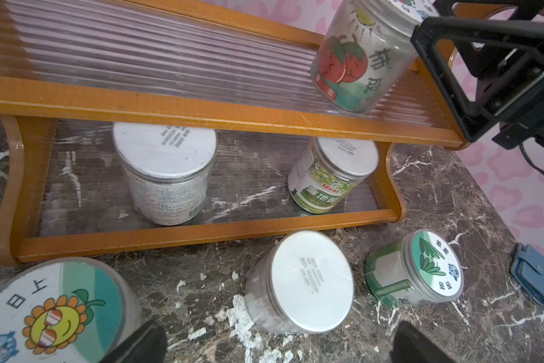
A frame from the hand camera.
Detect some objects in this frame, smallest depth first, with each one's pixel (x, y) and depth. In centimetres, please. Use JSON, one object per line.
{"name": "white lid jar", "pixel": [167, 169], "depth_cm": 19.1}
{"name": "white lid jar", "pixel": [305, 284], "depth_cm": 20.8}
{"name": "green label jar", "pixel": [328, 169], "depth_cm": 27.3}
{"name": "white lid jar", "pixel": [420, 267], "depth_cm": 28.2}

